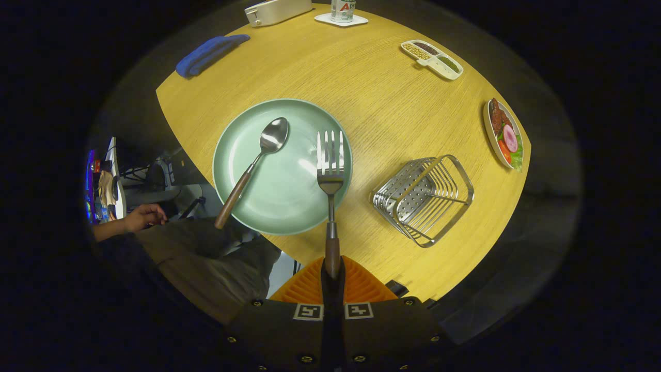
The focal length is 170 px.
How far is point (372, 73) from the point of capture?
216 mm

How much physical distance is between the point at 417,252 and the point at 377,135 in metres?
0.232

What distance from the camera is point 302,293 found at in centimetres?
8.5

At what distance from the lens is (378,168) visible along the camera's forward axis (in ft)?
0.773

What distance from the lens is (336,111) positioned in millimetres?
223

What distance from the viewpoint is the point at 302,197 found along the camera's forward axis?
0.752ft

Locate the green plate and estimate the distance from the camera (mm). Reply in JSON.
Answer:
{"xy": [235, 170], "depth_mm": 219}

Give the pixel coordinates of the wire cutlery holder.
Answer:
(423,198)

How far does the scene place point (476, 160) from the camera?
0.785 feet

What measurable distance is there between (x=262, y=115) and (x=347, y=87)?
14.1cm

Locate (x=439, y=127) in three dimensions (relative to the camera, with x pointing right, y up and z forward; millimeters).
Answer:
(179, 128, 231)

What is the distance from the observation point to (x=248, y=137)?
0.701 feet

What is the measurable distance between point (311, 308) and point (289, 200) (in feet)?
0.591

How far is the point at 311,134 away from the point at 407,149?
144mm

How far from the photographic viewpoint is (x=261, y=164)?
222 mm

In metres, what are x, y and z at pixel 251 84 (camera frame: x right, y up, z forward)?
(-0.144, 0.213, 0.207)

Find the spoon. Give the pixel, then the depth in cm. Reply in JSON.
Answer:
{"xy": [274, 135], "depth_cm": 21.3}
